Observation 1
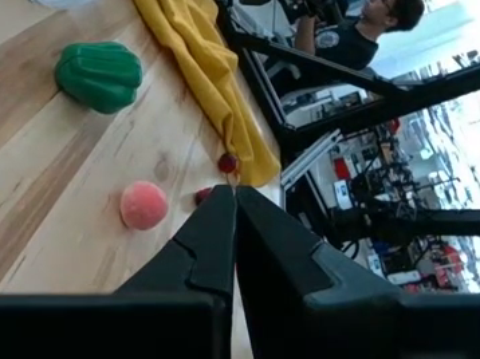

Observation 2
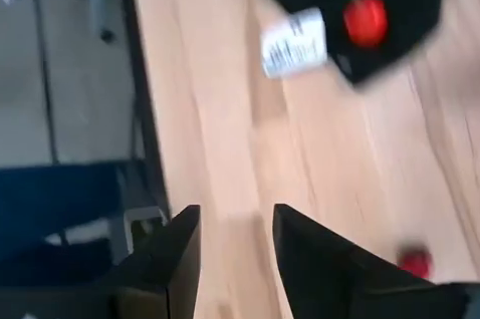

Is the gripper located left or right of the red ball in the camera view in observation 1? right
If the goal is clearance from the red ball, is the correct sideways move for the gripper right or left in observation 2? left
